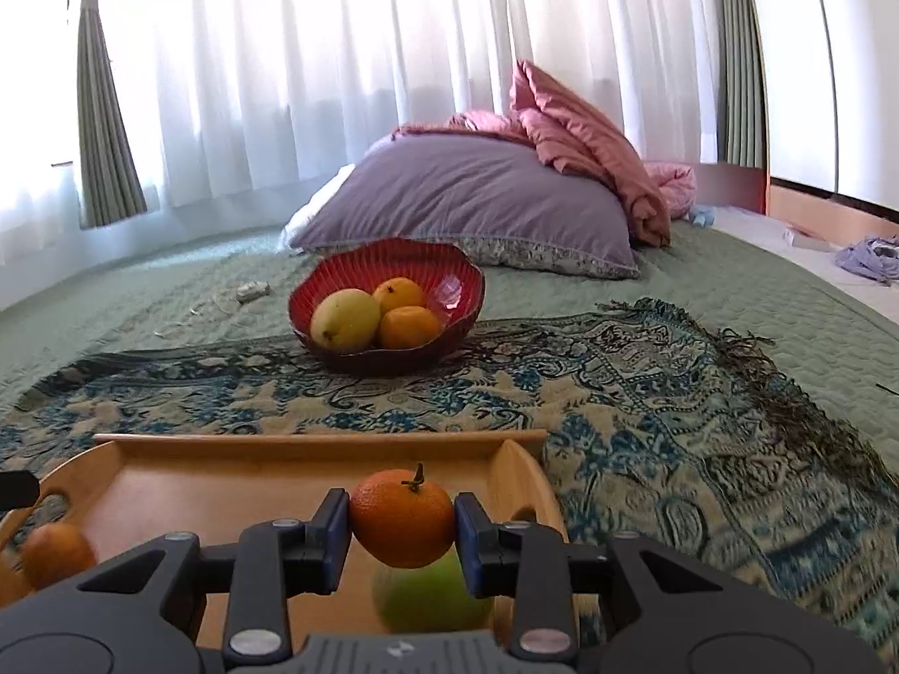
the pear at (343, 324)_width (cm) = 7
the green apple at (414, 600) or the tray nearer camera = green apple
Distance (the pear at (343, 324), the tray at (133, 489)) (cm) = 26
